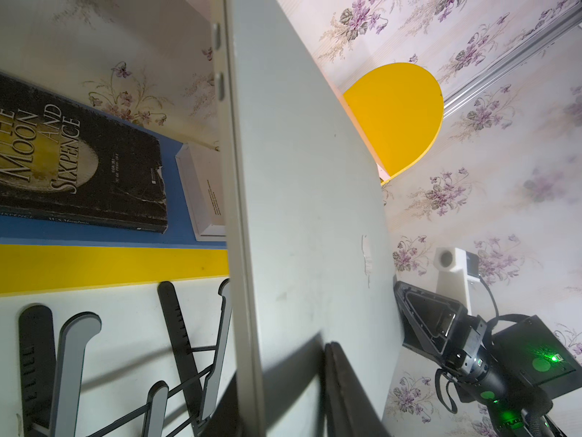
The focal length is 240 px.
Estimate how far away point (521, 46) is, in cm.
65.6
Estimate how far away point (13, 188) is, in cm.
22.6
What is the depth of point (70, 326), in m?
0.214
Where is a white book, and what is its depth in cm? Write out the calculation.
Location: (198, 160)
Endpoints: (197, 144), (203, 241)
Span in pixels = sqrt((203 - 197)**2 + (241 - 144)**2) = 97 px
Physical span ~ 15.6 cm
Depth = focal length * physical span / span in pixels = 240 * 15.6 / 97 = 38.6 cm
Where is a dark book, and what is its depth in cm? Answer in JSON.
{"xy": [45, 160], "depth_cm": 25.6}
